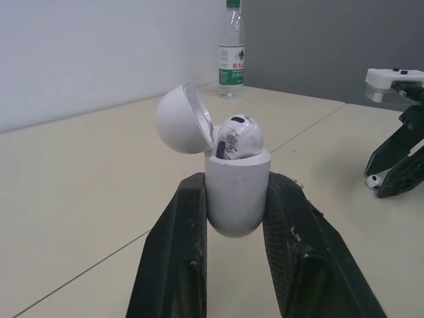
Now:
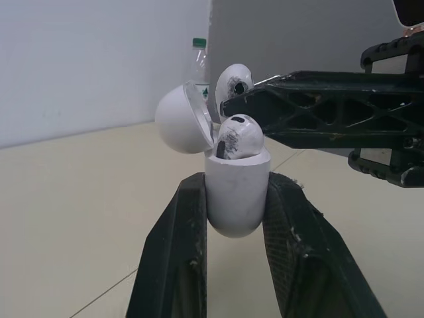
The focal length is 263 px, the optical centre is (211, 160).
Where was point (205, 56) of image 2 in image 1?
[239, 17]
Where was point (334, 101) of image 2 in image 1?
moved
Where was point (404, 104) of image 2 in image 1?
moved
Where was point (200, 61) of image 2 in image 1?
[234, 23]
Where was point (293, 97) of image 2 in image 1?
moved
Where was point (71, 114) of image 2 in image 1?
[117, 85]
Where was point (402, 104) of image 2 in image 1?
moved
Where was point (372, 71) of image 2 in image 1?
moved
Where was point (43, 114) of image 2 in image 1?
[93, 86]
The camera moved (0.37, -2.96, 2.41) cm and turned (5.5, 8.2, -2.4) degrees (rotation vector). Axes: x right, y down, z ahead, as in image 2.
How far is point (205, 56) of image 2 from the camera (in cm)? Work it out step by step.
Same point in image 1: (239, 17)
Lens distortion: small
With the camera's turn undone = (239, 17) rotated by (-5.5, -8.2, 2.4) degrees = (206, 49)
Parallax in y = 49 - 56 = -7 px, too small to triangulate
Depth by eye: about 63.7 cm
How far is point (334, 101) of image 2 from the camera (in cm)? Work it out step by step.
Same point in image 1: it moved, so can't triangulate
Depth by eye: about 8.5 cm
